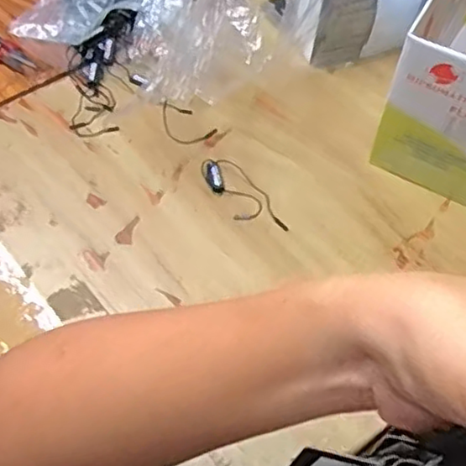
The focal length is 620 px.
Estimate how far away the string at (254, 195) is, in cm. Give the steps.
Endpoints: (226, 159), (285, 231)
True size ≈ 7.4 cm
Size in pixels = √((285 - 226)² + (231 - 159)²) = 93 px
Depth = focal length × true size / size in pixels = 620 × 7.4 / 93 = 49.3 cm
